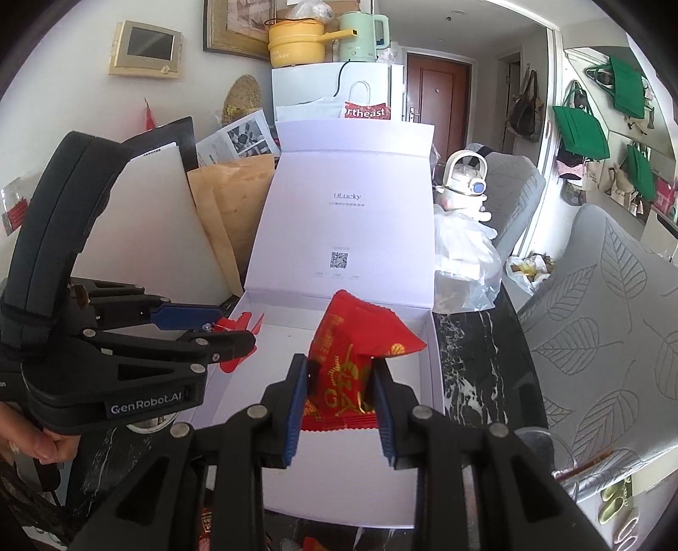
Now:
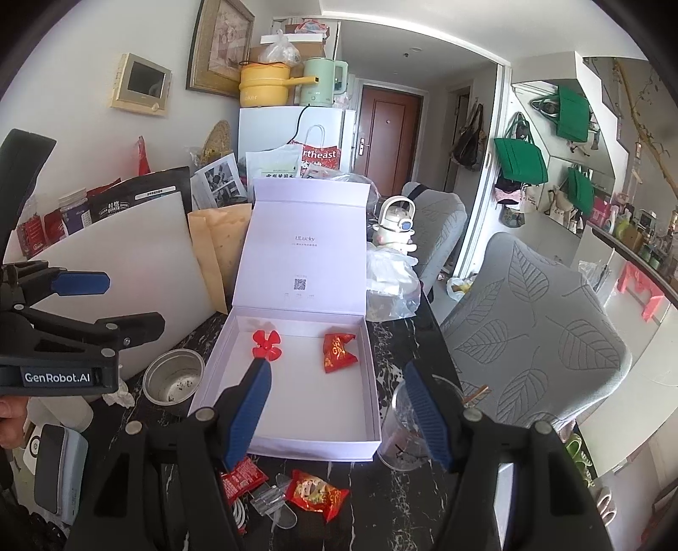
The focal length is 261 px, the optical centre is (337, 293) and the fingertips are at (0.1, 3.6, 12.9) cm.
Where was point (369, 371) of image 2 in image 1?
[435, 390]
